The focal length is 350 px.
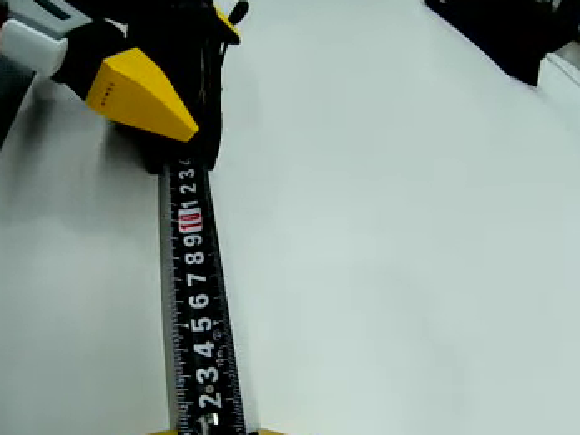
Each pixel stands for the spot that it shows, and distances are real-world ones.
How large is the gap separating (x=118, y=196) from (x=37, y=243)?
0.05 m

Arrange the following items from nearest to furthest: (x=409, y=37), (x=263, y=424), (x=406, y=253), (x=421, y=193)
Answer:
(x=263, y=424), (x=406, y=253), (x=421, y=193), (x=409, y=37)

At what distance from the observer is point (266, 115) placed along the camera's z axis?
0.703 feet

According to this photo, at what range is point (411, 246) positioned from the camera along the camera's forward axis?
0.586 feet

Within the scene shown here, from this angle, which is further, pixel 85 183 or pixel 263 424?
pixel 85 183

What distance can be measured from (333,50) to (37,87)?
0.792ft

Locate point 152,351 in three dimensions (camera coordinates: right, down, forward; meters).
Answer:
(-0.055, 0.054, 0.127)

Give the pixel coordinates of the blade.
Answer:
[196,319]

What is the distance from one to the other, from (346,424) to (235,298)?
0.07 meters

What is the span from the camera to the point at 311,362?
0.14 meters

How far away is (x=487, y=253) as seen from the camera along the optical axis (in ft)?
0.62

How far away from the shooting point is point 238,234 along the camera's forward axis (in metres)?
0.16

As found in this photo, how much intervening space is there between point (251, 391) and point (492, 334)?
130 mm

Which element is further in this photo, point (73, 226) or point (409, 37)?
point (409, 37)

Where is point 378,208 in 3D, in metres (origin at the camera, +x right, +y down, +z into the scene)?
(0.048, -0.006, 0.188)

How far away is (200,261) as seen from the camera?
13.9 centimetres

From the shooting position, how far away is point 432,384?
14.1 centimetres

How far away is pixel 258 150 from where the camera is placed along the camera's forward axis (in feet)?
0.64
